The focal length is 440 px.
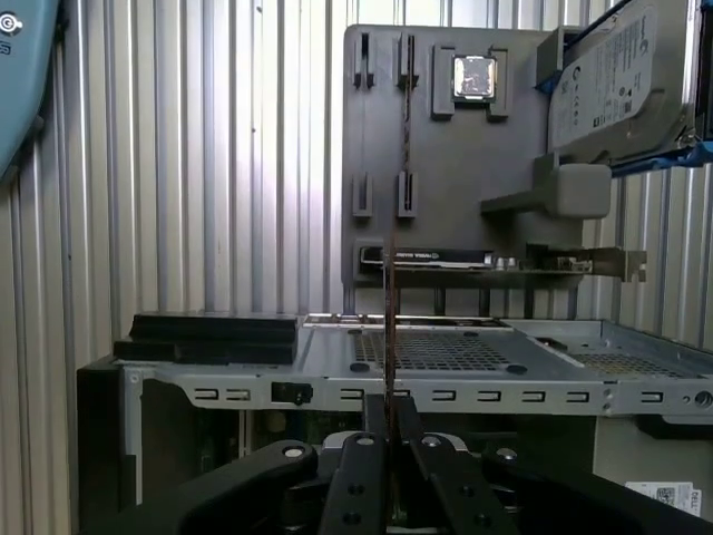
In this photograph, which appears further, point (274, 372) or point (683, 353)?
point (683, 353)

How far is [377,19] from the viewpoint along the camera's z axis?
360 mm

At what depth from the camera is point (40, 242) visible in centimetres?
36.3

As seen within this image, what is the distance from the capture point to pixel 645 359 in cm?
30.6

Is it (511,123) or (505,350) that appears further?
(511,123)

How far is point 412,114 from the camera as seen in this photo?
35.9cm

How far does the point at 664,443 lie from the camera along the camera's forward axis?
9.15 inches

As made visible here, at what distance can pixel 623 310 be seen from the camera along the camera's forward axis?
1.270ft

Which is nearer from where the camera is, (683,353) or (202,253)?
(683,353)

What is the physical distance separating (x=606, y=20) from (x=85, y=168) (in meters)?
0.41

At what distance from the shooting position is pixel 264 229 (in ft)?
1.21

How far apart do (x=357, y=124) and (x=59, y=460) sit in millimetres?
383

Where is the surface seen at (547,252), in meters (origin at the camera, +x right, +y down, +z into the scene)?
(0.148, -0.016, 0.342)

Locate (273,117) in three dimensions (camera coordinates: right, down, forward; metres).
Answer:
(-0.069, -0.128, 0.363)

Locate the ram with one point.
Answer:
(389, 323)

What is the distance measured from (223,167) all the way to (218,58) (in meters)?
0.09

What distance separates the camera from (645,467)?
233 millimetres

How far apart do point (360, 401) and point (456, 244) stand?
0.657 feet
